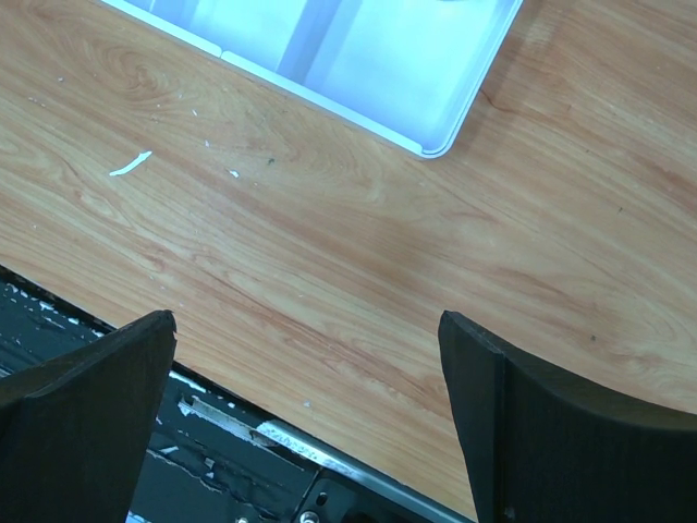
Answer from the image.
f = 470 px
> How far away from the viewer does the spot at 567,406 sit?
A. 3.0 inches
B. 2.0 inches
A
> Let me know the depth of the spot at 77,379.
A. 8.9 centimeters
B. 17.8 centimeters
A
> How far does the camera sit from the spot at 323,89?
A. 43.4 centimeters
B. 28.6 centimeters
B
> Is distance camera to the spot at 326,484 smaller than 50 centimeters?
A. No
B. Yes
B
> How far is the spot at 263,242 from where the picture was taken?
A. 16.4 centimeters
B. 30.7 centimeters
B
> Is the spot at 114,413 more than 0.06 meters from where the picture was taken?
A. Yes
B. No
A
